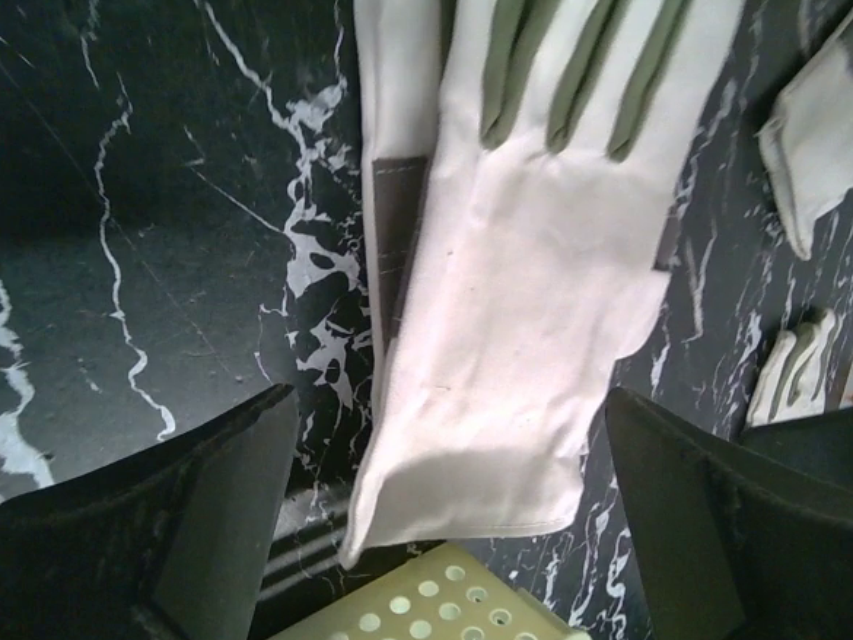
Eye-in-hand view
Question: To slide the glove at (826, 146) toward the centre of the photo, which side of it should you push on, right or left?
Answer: right

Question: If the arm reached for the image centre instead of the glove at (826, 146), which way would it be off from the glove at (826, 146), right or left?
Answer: left

